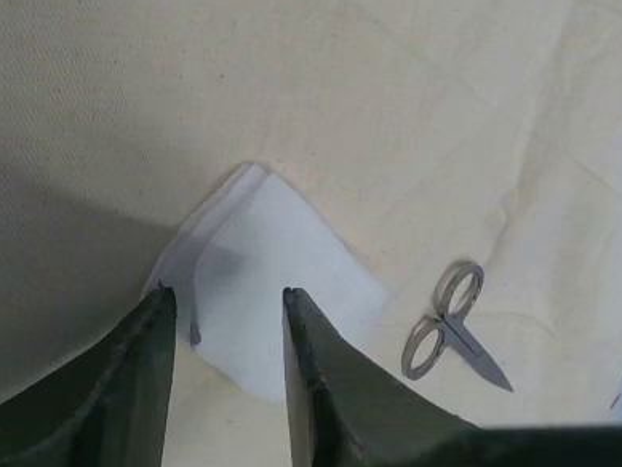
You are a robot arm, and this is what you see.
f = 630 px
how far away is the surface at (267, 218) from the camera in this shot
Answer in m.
0.162
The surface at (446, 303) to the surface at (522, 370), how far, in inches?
5.1
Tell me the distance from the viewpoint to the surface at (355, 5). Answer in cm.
15.2
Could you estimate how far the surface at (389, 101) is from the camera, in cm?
17.7
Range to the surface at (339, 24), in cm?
15.1
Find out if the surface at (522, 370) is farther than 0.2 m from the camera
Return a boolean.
True
